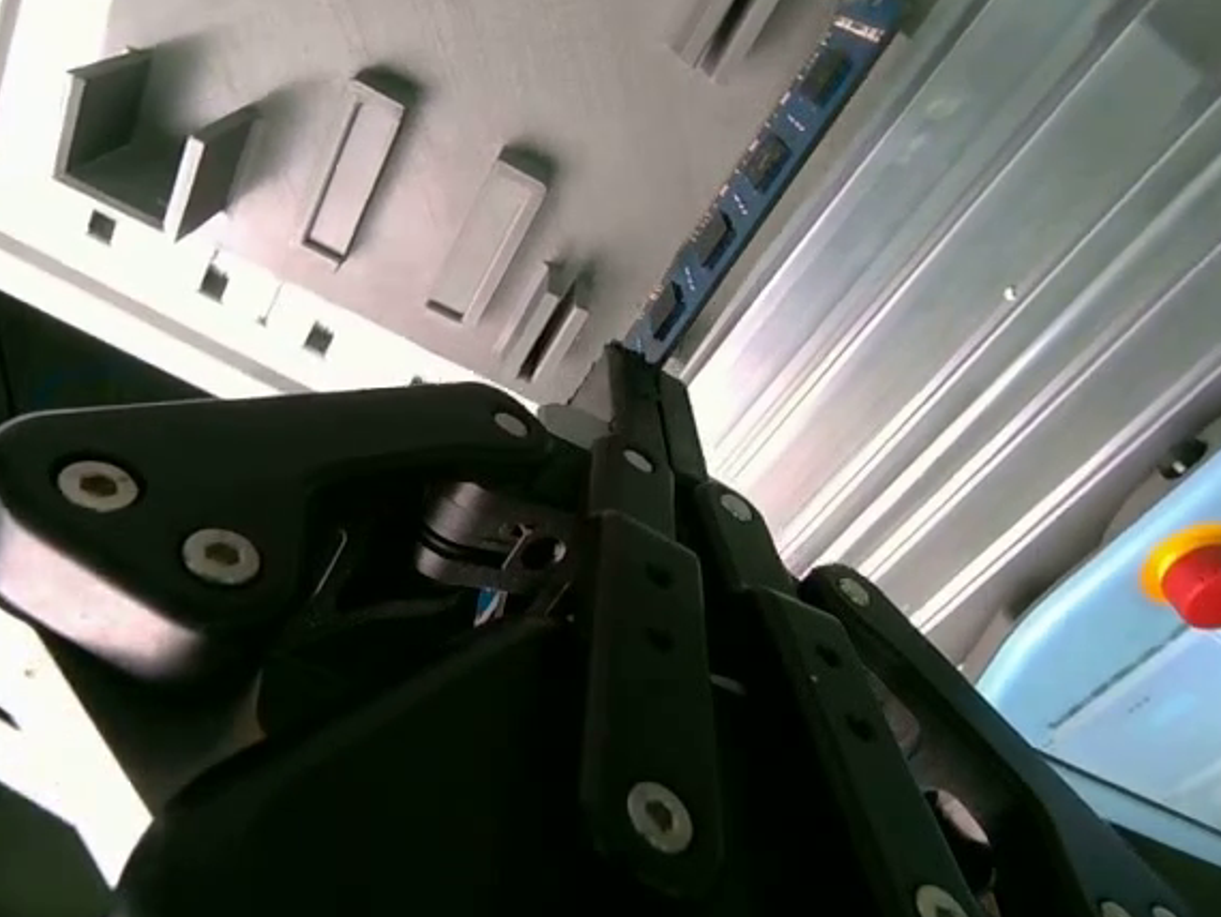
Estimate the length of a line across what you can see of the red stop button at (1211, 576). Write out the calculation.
Physical span ≈ 2.9 cm
Endpoints: (1211, 545), (1211, 628)
Span in the image = 628 - 545 = 83 px
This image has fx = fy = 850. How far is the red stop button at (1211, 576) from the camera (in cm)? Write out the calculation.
Depth = focal length × physical span / span in the image = 850 × 2.9 / 83 = 29.7 cm
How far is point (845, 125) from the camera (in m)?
0.261
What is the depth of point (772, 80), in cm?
25.1
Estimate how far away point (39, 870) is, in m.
1.727
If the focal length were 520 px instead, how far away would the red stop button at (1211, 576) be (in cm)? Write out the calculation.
Depth = focal length × physical span / span in the image = 520 × 2.9 / 83 = 18.2 cm
